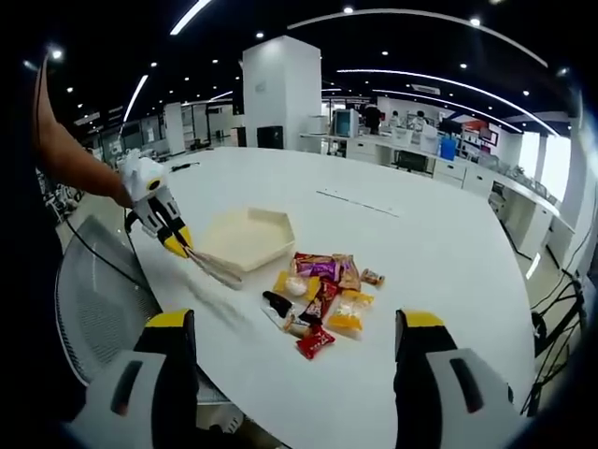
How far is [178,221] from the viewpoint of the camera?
30.9 centimetres

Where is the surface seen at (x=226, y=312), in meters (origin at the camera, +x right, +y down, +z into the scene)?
(-0.108, 0.132, 0.271)

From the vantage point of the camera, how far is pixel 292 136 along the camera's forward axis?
3.02m

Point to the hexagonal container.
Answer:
(248, 239)

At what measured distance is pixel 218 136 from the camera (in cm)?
560.5

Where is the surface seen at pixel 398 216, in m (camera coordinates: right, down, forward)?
(0.299, -0.031, 0.523)

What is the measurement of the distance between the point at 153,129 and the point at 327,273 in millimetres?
7166

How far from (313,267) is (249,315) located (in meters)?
0.13

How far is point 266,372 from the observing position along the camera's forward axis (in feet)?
0.63

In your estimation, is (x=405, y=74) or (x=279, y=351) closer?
(x=279, y=351)

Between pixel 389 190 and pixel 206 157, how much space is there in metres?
1.38

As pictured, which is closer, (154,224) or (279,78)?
(154,224)

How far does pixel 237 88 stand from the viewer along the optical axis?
322.7 centimetres

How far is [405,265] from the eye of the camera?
35.2 centimetres

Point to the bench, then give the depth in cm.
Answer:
[420, 243], 41.0 cm

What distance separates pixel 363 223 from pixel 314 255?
200mm

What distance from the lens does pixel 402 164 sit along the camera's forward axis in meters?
2.84

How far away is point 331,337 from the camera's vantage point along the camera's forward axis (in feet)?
0.75

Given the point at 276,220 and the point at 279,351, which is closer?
the point at 279,351
